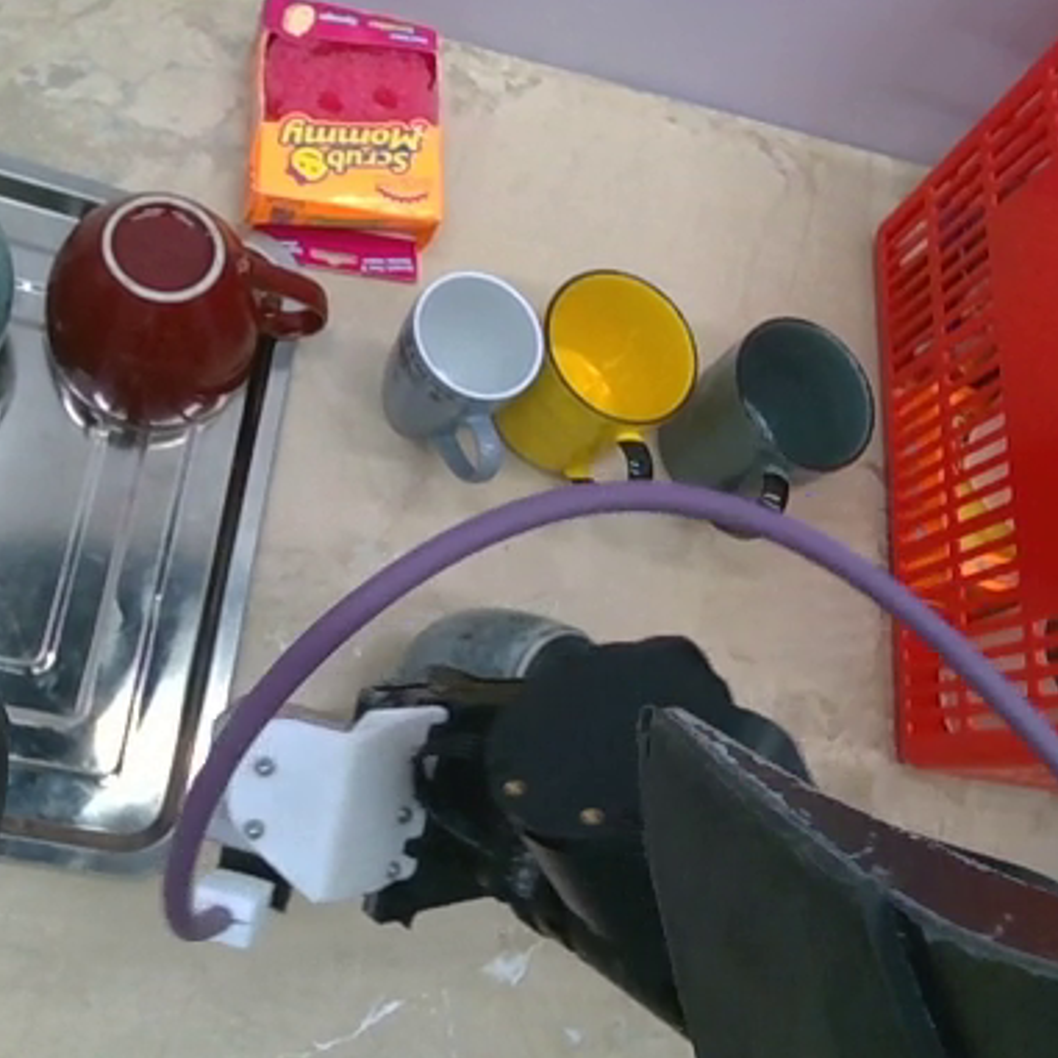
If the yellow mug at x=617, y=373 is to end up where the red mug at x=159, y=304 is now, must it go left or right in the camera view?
left
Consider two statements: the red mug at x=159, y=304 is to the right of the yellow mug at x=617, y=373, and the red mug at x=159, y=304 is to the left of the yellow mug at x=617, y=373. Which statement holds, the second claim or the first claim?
the second claim
